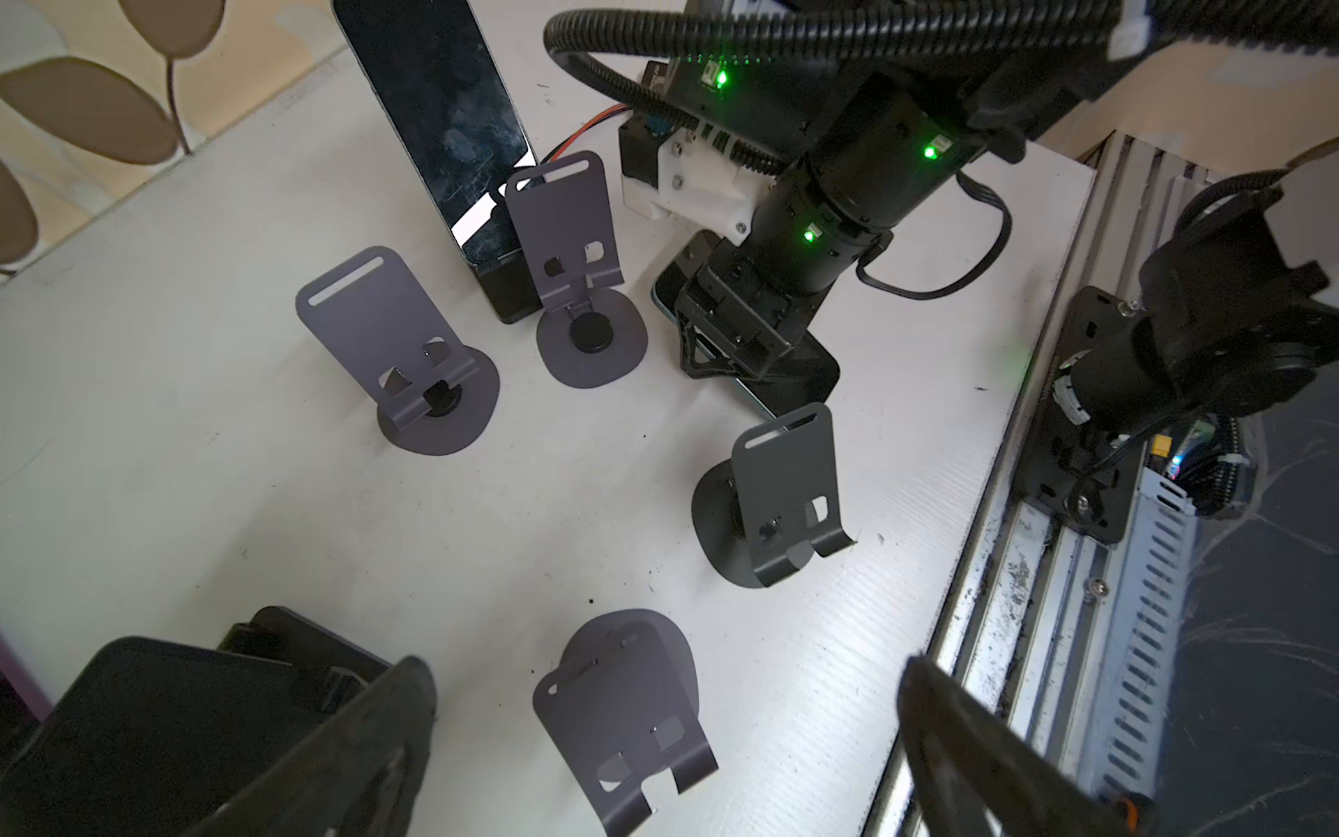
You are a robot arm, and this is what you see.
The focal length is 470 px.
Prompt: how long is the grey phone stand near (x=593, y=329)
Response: ~14.4 cm

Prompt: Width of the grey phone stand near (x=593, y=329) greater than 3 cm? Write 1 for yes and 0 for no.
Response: 1

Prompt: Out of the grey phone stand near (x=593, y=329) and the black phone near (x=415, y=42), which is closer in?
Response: the black phone

